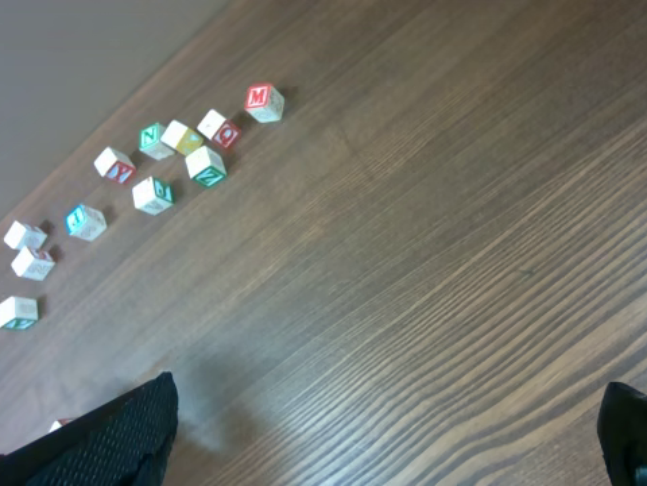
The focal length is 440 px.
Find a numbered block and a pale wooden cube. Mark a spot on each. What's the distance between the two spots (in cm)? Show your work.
Numbered block: at (264, 100), depth: about 48.4 cm
Pale wooden cube: at (24, 235), depth: about 56.3 cm
Difference in the image plane: about 36.7 cm
Depth difference = 56.3 - 48.4 = 7.9 cm
Straight-line distance = sqrt(difference in the image plane^2 + depth difference^2) = sqrt(36.7^2 + 7.9^2) = 37.5 cm
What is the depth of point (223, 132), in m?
0.506
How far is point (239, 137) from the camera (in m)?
0.520
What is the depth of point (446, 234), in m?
0.402
